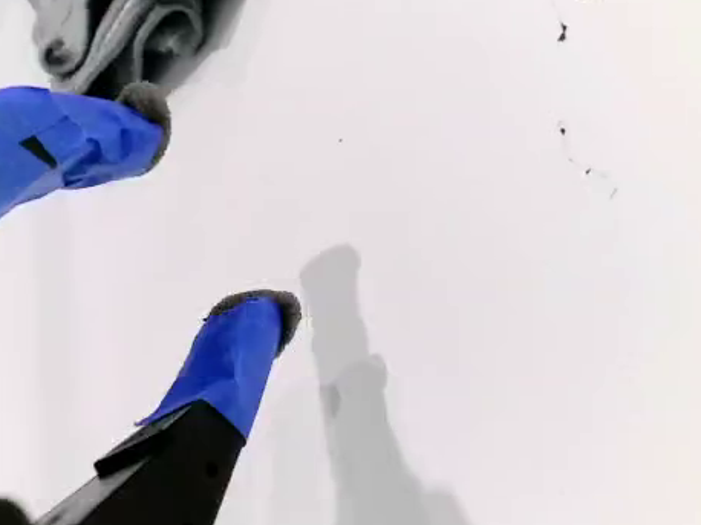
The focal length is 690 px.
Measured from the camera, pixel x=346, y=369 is 6 in away.
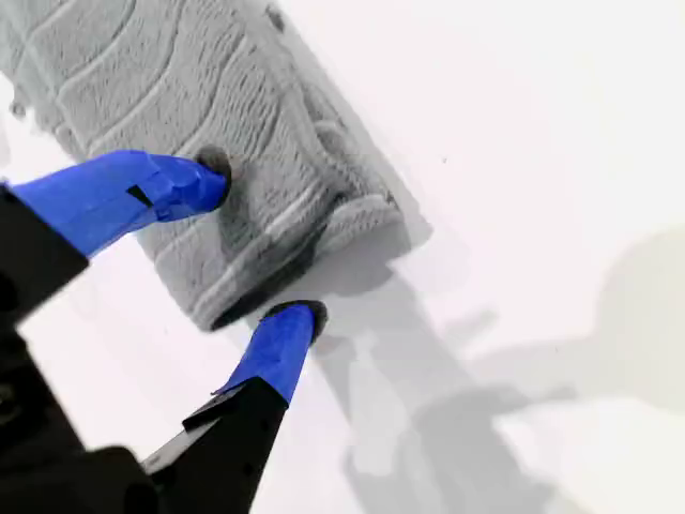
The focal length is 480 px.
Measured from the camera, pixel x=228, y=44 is 6 in away.
